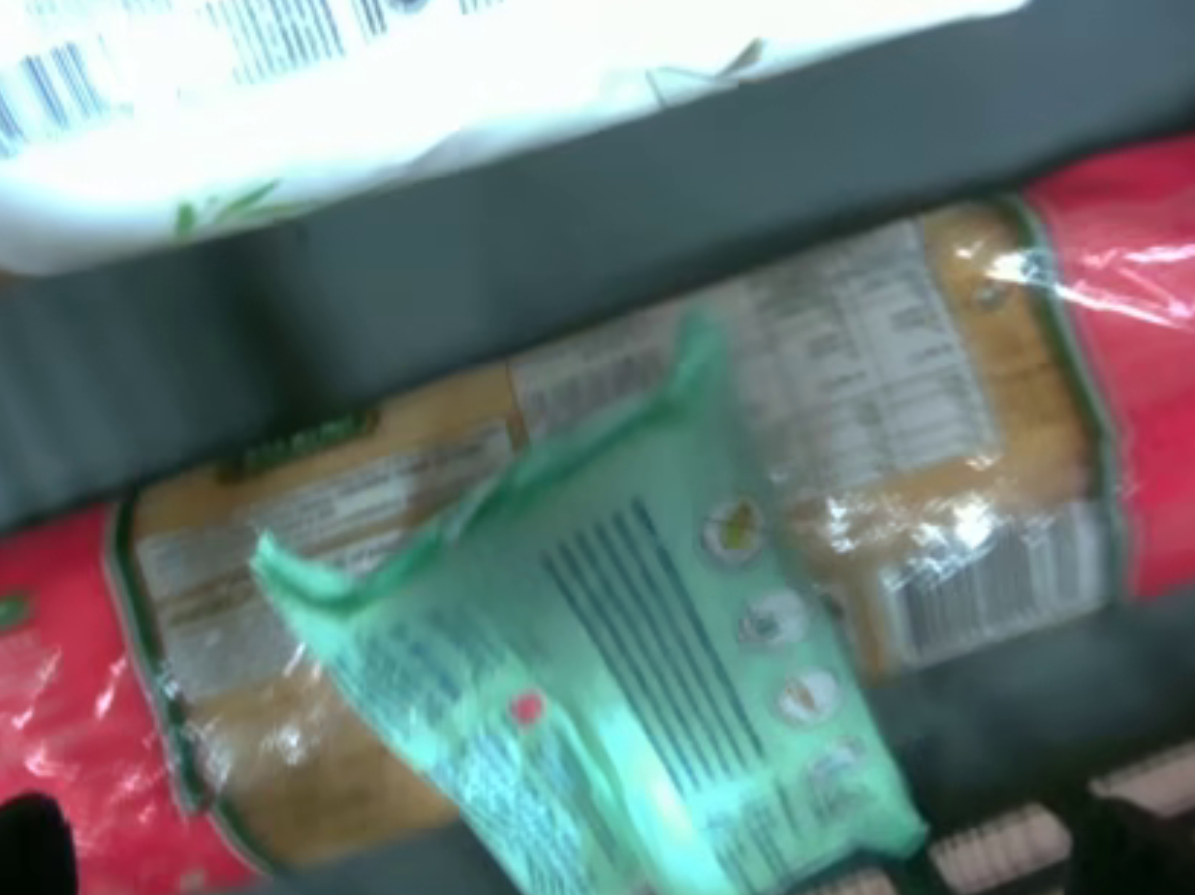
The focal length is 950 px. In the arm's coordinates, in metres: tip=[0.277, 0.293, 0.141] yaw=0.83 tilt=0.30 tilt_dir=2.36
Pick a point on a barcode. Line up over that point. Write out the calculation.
Barcode: pixel (969, 600)
Spot straight below the gripper: (546, 669)
Error right in the image ~ 0.083 m
Error up in the image ~ 0.004 m
Image right, in the arm's axes = (cos(yaw), sin(yaw)) = (cos(0.83), sin(0.83)) = (0.675, 0.738)
Image up, in the arm's axes = (-sin(yaw), cos(yaw)) = (-0.738, 0.675)
Move = error right * image right + error up * image up = 0.083 * (0.675, 0.738) + 0.004 * (-0.738, 0.675) = (0.053, 0.064) m
New position = tip + move = (0.277, 0.293) + (0.053, 0.064) = (0.330, 0.357) m
Distance to move = sqrt(0.053**2 + 0.064**2) = 0.083 m
Lined up already (within 0.02 m)? 0.083 >= 0.02, so no
